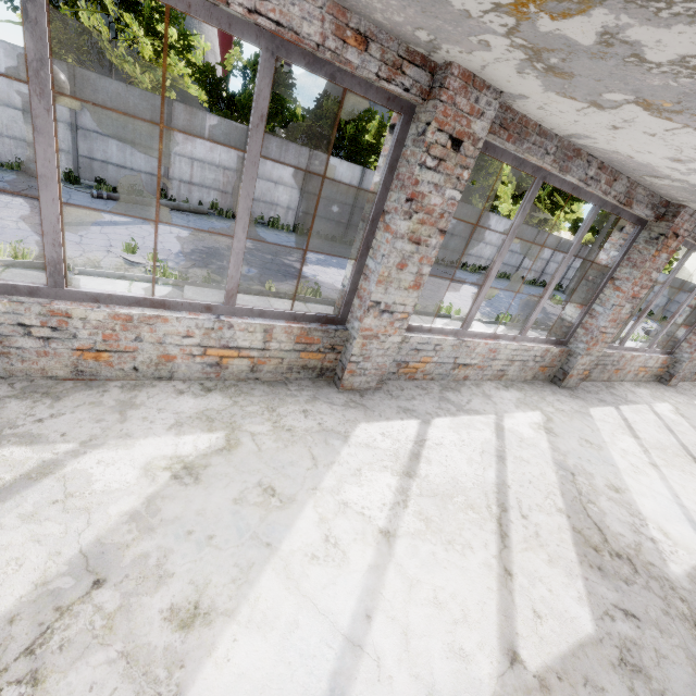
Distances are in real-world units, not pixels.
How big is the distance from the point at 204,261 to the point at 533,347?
869 cm

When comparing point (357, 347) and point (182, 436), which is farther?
point (357, 347)

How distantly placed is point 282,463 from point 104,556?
1.27 meters

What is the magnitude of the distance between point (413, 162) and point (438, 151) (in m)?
0.23

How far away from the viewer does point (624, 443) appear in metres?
5.12

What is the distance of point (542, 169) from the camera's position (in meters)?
3.96

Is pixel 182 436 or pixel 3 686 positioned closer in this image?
pixel 3 686

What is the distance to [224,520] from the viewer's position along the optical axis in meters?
2.34

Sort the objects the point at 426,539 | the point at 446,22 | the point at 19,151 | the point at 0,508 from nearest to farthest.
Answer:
the point at 0,508
the point at 446,22
the point at 426,539
the point at 19,151

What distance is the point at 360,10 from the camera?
239 centimetres

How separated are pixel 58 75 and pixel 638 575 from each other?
684 centimetres

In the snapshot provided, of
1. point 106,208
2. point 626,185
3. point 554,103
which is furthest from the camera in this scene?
point 106,208

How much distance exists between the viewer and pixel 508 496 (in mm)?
3379

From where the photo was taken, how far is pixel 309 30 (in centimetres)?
241

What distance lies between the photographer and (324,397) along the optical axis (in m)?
3.90

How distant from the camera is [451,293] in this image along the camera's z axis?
1591 cm

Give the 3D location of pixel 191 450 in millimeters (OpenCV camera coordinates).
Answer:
(-1233, 812, 2750)

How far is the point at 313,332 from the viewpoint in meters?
3.76

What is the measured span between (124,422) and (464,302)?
14235 mm

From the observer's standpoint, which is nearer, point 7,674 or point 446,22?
point 7,674

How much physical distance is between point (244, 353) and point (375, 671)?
2670 mm

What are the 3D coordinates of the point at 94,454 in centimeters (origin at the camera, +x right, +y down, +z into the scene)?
(-181, 76, 248)

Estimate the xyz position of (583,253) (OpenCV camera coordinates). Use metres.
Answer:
(19.09, -7.63, 28.22)
